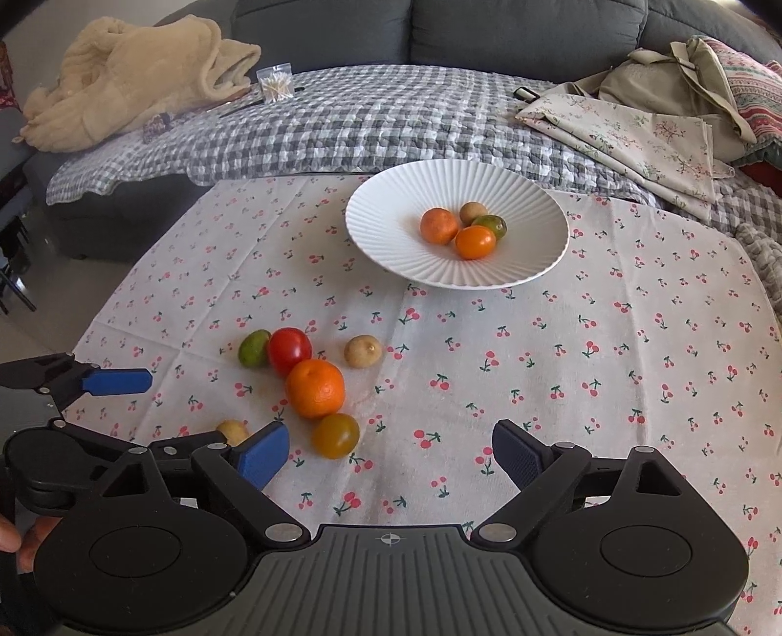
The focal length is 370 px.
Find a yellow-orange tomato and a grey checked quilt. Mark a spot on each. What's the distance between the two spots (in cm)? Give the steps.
Yellow-orange tomato: at (335, 436), depth ≈ 23.0 cm
Grey checked quilt: at (342, 127), depth ≈ 47.1 cm
Difference in the image plane ≈ 37.5 cm
Depth difference = 47.1 - 23.0 = 24.1 cm
Straight-line distance = sqrt(difference in the image plane^2 + depth difference^2) = sqrt(37.5^2 + 24.1^2) = 44.6 cm
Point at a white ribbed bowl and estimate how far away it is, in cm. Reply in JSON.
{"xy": [381, 215], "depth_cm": 35.7}
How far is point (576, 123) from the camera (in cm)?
39.7
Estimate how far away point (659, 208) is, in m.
0.365
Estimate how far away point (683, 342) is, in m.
0.258
